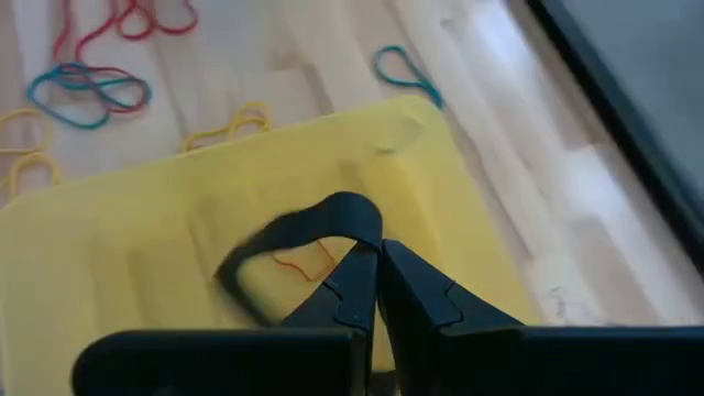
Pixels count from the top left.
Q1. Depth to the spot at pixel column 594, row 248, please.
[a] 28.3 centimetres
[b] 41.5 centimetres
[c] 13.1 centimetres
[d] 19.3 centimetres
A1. a

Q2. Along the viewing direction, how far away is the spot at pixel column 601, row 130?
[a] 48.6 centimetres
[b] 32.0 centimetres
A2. b

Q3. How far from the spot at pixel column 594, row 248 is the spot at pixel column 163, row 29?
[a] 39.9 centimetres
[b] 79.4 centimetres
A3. a

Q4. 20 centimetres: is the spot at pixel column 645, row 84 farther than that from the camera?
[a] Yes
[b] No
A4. a

